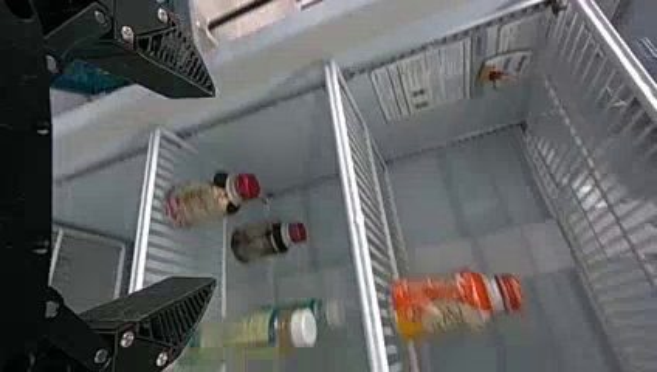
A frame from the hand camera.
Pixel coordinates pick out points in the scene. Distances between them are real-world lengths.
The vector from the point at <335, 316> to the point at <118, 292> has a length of 64.8 centimeters.
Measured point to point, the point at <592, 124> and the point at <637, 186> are 8.9 centimeters apart.
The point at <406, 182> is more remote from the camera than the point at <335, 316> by 19.8 centimeters.
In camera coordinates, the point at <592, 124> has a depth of 40.4 centimeters.
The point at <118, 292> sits 84.7 centimeters from the camera.
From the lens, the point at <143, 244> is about 42.2 centimeters away.
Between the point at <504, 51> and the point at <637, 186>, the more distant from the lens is the point at <504, 51>.
